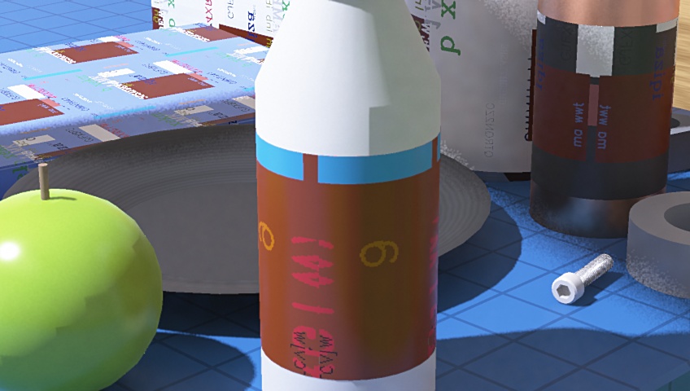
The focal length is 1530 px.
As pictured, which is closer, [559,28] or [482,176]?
[559,28]

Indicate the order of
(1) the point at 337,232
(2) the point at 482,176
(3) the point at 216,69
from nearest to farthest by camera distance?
(1) the point at 337,232 → (2) the point at 482,176 → (3) the point at 216,69

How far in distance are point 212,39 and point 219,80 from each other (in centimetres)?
7.8

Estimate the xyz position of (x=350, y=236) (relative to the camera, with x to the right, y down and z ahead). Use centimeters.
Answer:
(0.1, 1.1, 40.3)

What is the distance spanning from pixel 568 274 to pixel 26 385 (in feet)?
0.60

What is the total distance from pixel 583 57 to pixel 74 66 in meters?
0.29

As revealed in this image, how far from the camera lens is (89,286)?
41.1 centimetres

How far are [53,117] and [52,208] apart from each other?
0.24 metres

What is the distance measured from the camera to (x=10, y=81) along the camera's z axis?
707 millimetres

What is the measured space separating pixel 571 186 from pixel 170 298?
153 mm

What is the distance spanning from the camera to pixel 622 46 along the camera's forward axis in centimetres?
53.2

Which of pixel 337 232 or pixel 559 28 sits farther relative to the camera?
pixel 559 28

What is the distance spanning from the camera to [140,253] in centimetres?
42.8

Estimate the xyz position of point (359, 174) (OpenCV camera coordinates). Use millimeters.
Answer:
(4, -5, 397)

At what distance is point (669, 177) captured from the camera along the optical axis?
0.62 meters

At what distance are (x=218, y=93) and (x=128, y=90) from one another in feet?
0.14

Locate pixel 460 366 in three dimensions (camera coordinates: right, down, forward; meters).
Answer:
(0.035, 0.051, 0.460)

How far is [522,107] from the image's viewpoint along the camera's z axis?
60.0 centimetres

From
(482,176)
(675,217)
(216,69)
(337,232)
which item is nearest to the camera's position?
(337,232)

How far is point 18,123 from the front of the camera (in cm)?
64.6

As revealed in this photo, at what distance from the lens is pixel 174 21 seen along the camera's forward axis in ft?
2.74

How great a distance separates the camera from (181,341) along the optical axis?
1.562 feet

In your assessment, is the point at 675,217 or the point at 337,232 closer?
the point at 337,232
